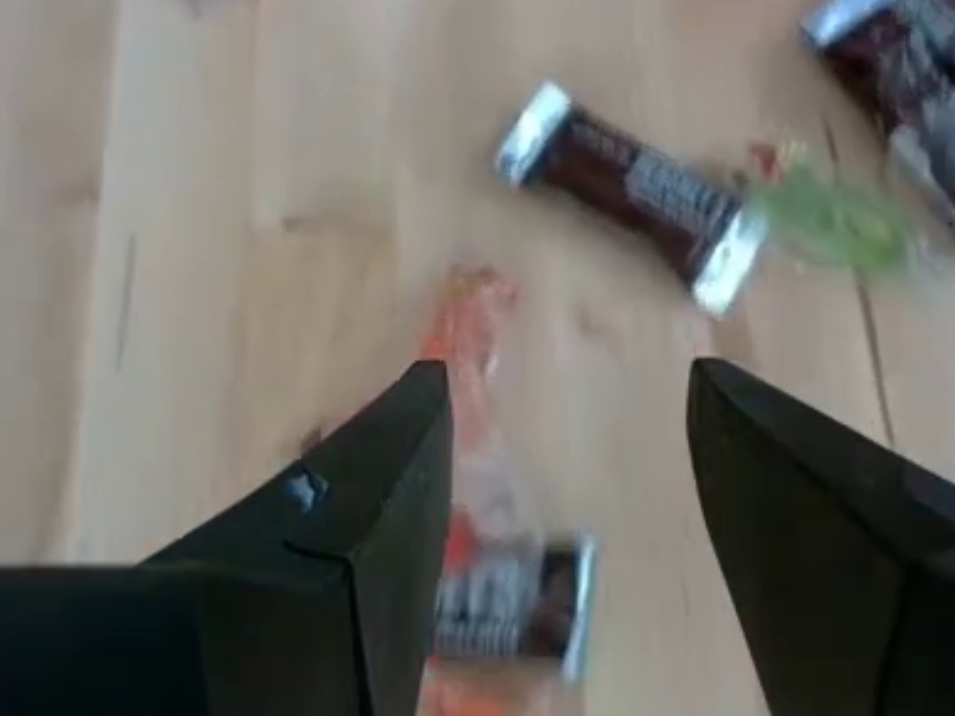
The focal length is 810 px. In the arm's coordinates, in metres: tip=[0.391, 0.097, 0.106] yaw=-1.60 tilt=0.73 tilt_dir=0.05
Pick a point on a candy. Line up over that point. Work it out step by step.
Candy: at (630, 191)
Going straight down, the gripper lands at: (582, 485)
Offset right in the picture: about 0.016 m
Offset up in the picture: about 0.080 m
Picture right, in the arm's axes = (cos(yaw), sin(yaw)) = (cos(-1.60), sin(-1.60)) = (-0.029, -1.000)
Picture up, in the arm's axes = (-sin(yaw), cos(yaw)) = (1.000, -0.029)
Move = offset right * picture right + offset up * picture up = 0.016 * (-0.029, -1.000) + 0.080 * (1.000, -0.029) = (0.080, -0.018) m
Goal = tip + move = (0.391, 0.097) + (0.080, -0.018) = (0.471, 0.079) m
Distance to move = sqrt(0.080^2 + (-0.018)^2) = 0.082 m
Lined up to begin with (within 0.02 m)? 0.082 >= 0.02, so no
